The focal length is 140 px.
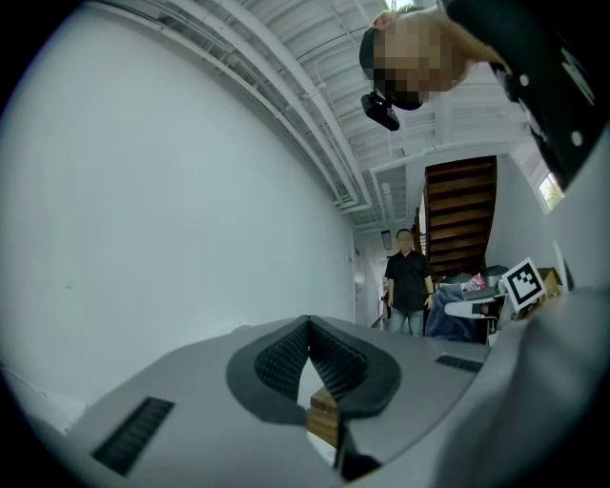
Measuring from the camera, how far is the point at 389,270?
62.84 inches

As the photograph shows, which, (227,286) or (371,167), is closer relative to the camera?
(227,286)

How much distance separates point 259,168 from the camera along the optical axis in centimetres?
91.4

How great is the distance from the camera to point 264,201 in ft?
2.995

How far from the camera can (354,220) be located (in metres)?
2.922

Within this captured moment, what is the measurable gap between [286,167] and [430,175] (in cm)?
193.9

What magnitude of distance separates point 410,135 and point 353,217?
1.774 m

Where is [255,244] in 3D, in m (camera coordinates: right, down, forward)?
(-0.280, -0.002, 0.806)

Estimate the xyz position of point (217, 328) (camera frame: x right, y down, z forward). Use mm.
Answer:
(-379, 365, 523)

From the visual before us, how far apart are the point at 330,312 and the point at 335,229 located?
1.103m

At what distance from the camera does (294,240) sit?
1.126 m

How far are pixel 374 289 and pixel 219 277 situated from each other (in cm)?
442.3

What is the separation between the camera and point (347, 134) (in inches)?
55.22

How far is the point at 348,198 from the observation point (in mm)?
2063

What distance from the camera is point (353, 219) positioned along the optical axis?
2.898m

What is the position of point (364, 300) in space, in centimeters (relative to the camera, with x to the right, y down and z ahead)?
(129.8, 121.1, 287.5)

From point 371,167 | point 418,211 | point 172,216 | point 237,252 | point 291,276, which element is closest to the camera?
point 172,216

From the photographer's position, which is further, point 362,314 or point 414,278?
point 362,314

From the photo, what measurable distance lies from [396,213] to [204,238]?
10.316ft

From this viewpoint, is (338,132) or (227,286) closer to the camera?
(227,286)

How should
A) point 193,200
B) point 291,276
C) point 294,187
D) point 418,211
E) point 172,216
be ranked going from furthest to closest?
1. point 418,211
2. point 294,187
3. point 291,276
4. point 193,200
5. point 172,216

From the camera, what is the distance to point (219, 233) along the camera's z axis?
628 mm

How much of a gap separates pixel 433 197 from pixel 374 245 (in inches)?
91.69
